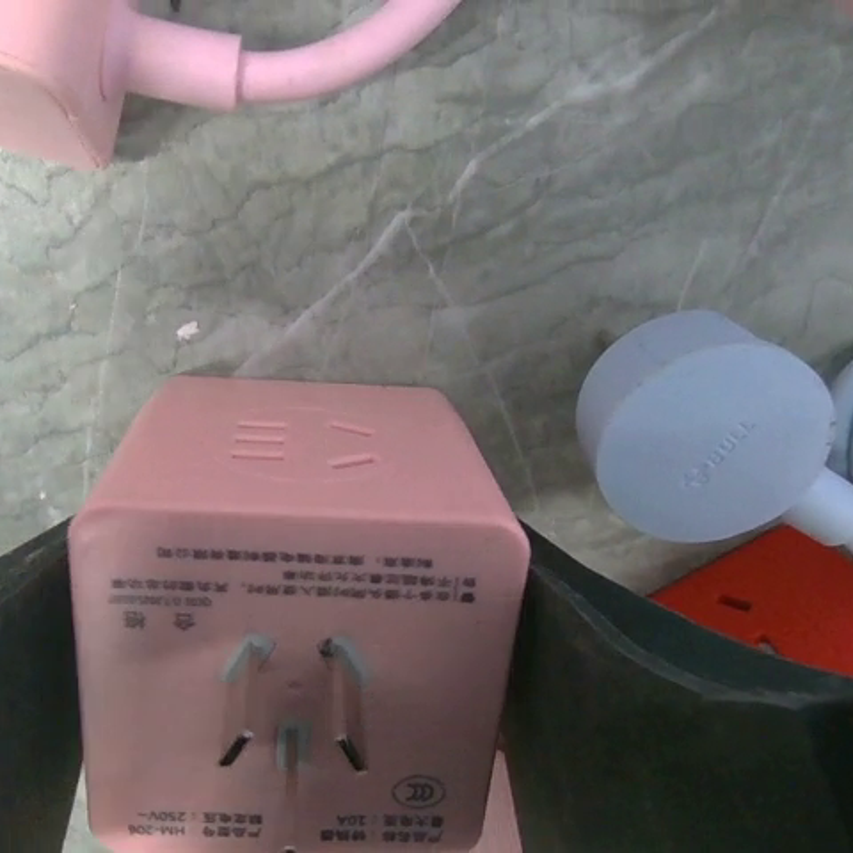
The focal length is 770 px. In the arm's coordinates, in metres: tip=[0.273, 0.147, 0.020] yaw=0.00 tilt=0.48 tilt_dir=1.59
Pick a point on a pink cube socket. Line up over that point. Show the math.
Pink cube socket: pixel (299, 534)
Spot straight below the gripper: (296, 519)
Offset right in the image ≈ 0.003 m
Offset up in the image ≈ 0.024 m
Image right, in the arm's axes = (cos(yaw), sin(yaw)) = (cos(0.00), sin(0.00)) = (1.000, 0.000)
Image up, in the arm's axes = (-sin(yaw), cos(yaw)) = (0.000, 1.000)
Move = offset right × image right + offset up × image up = 0.003 × (1.000, 0.000) + 0.024 × (0.000, 1.000) = (0.003, 0.024) m
Target = tip + move = (0.273, 0.147) + (0.003, 0.024) = (0.276, 0.171) m
Distance to move = √(0.003² + 0.024²) = 0.024 m
Lined up to begin with (within 0.02 m)? 0.024 ≥ 0.02, so no
